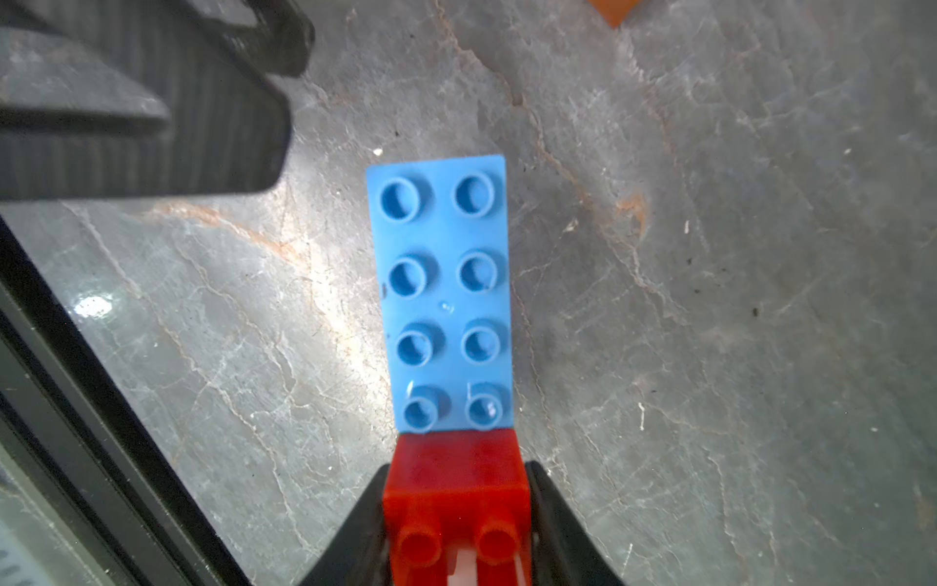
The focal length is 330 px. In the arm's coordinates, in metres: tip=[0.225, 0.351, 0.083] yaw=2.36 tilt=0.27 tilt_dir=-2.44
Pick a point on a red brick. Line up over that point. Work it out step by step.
Red brick: pixel (455, 477)
Where the gripper would land: (461, 479)
Error right in the image ≈ -0.002 m
Error up in the image ≈ 0.016 m
Image right, in the arm's axes = (cos(yaw), sin(yaw)) = (cos(2.36), sin(2.36)) = (-0.710, 0.704)
Image up, in the arm's axes = (-sin(yaw), cos(yaw)) = (-0.704, -0.710)
Move = error right × image right + error up × image up = -0.002 × (-0.710, 0.704) + 0.016 × (-0.704, -0.710) = (-0.010, -0.013) m
Target = tip + move = (0.225, 0.351) + (-0.010, -0.013) = (0.215, 0.338) m
Length of the move = √((-0.010)² + (-0.013)²) = 0.016 m
Lined up already (within 0.02 m)? 0.016 < 0.02, so yes
